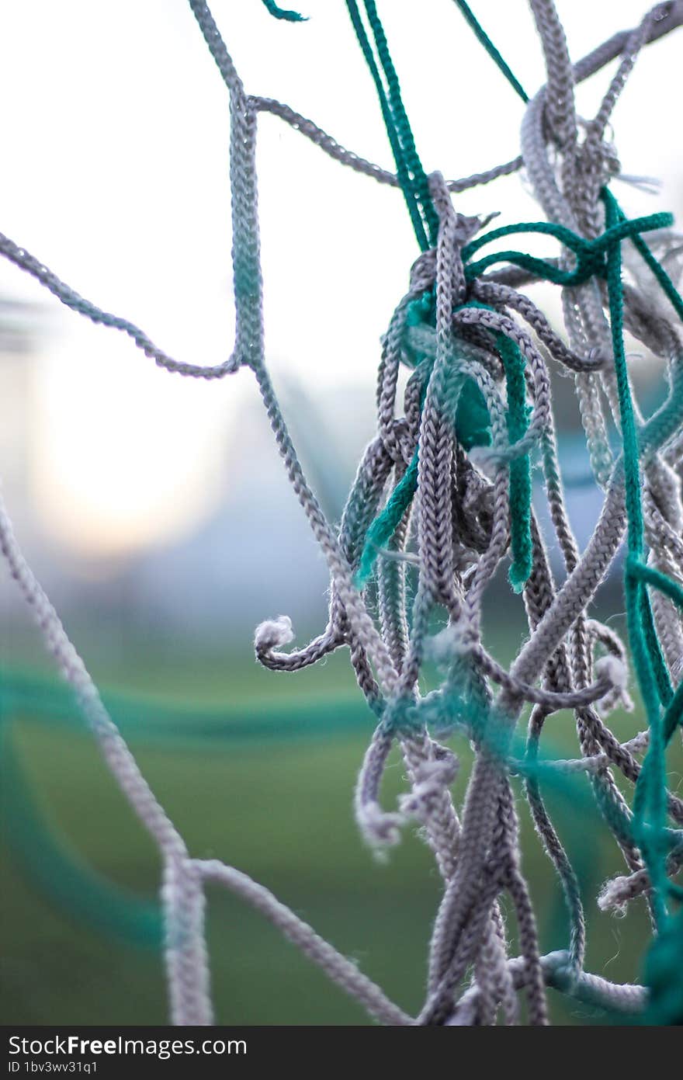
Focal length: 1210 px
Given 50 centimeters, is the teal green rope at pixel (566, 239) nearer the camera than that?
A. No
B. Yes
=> B.
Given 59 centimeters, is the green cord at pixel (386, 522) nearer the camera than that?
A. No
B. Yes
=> B.
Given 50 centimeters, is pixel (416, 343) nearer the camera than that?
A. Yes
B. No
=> A.
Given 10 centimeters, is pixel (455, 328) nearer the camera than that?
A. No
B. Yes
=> A.
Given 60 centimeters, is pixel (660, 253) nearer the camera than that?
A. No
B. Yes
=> B.
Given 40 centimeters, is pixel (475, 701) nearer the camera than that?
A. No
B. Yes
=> B.
